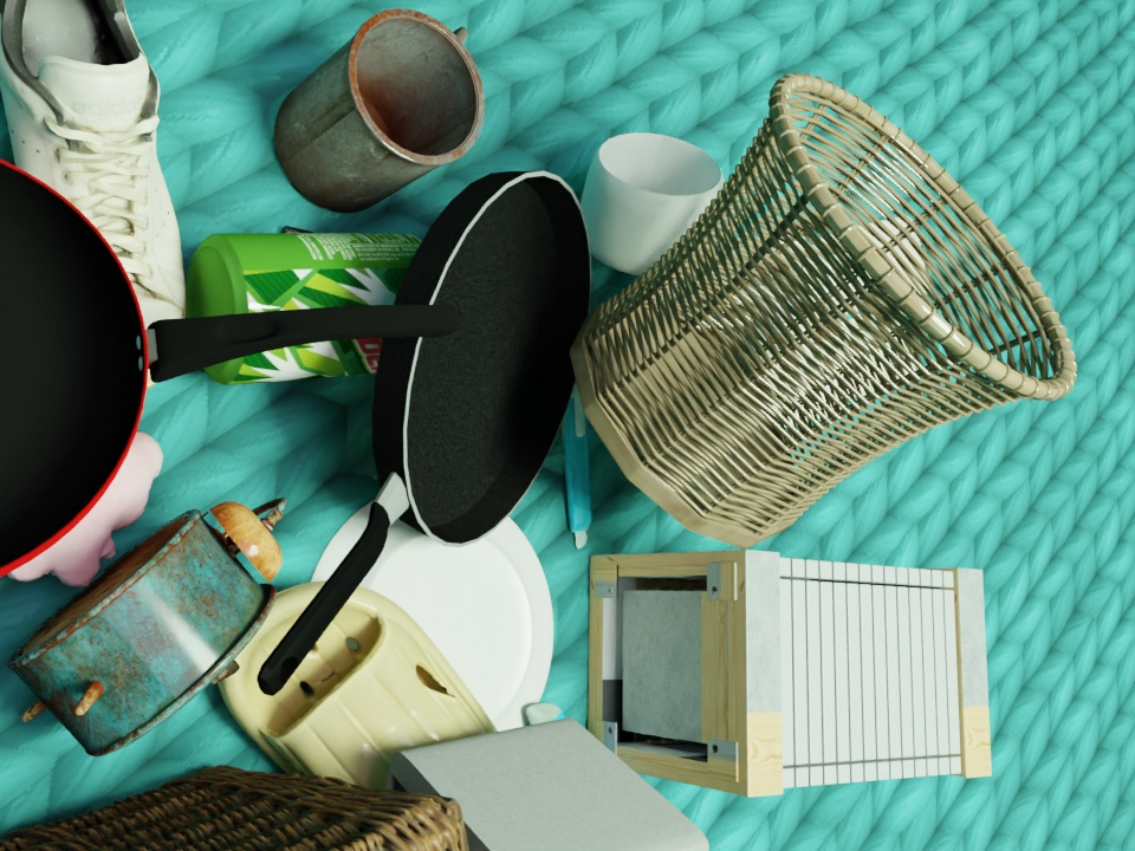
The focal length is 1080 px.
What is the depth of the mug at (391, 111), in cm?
65.7
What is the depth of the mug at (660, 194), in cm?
77.4
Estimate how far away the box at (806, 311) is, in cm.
82.0
